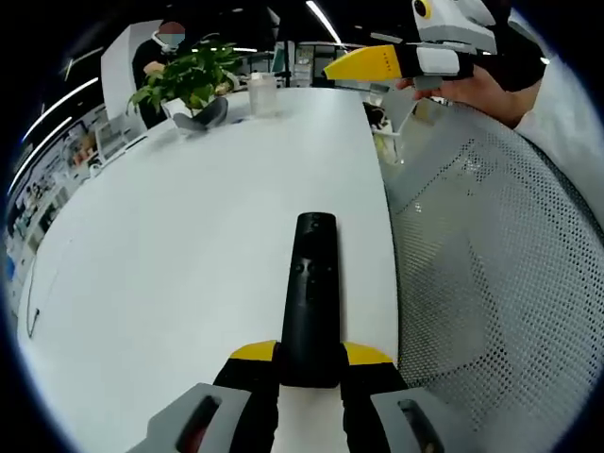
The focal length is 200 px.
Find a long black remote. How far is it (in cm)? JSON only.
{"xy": [309, 349], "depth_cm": 10.2}
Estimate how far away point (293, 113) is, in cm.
51.0
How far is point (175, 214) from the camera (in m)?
0.21
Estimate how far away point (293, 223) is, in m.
0.20
